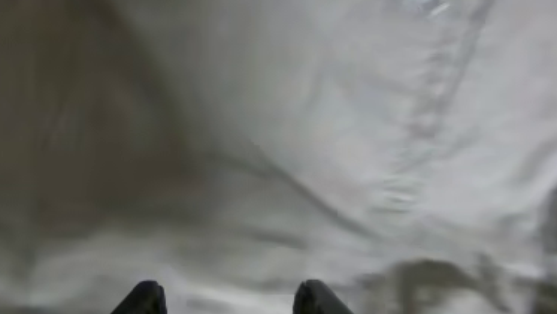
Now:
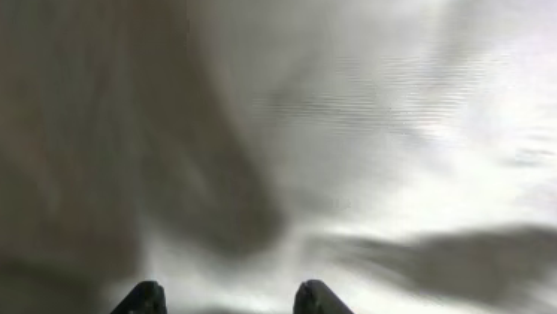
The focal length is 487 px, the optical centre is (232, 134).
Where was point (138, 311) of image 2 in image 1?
on the gripper
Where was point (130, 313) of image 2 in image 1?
on the gripper
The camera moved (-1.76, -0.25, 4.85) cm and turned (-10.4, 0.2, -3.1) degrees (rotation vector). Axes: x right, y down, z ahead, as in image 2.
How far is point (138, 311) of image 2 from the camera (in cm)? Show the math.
Match in image 1: it moves with the camera, so can't triangulate
Depth by eye ≈ 7.7 cm
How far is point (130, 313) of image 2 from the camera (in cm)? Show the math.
Match in image 1: it moves with the camera, so can't triangulate
Depth by eye ≈ 7.6 cm
